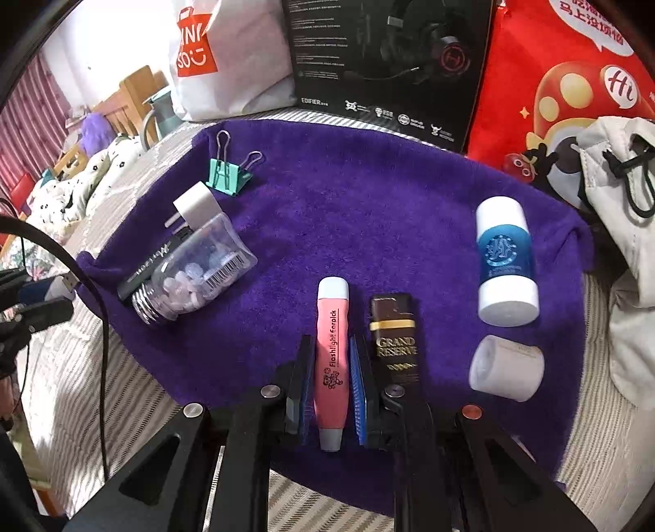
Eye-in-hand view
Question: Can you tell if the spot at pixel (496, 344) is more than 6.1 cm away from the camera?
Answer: yes

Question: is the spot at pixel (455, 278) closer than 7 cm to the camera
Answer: no

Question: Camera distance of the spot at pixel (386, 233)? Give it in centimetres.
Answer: about 16.1 cm

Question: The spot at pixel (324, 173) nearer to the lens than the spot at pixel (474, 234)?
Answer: no

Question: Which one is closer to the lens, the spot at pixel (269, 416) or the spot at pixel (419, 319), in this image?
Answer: the spot at pixel (269, 416)

